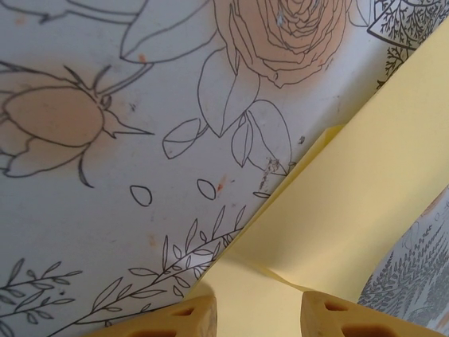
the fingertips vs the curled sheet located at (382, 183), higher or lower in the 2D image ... Lower.
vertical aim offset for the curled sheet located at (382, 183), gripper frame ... Up: 2.2 cm.
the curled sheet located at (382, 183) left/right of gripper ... Right.
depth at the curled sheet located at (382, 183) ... 12.3 cm.
